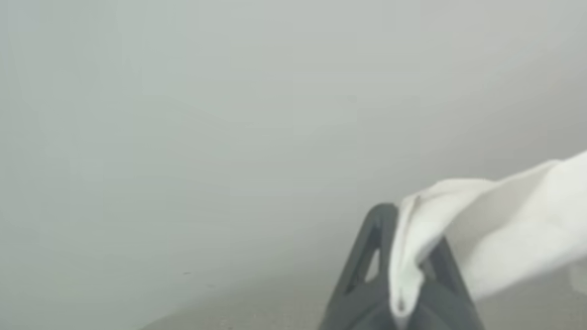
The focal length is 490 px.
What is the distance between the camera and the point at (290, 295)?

21.2 in

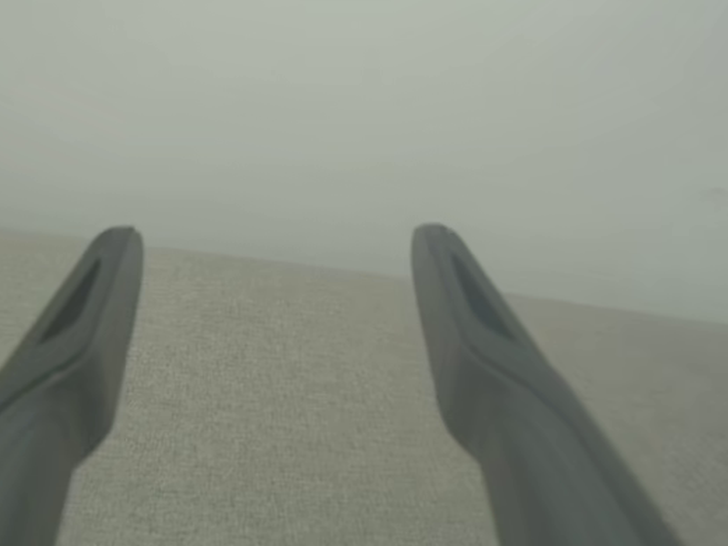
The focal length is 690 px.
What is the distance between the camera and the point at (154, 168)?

23.8 in

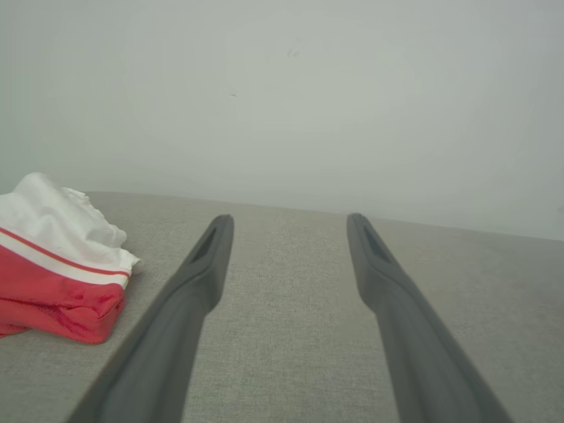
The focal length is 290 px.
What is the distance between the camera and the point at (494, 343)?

10.5 in

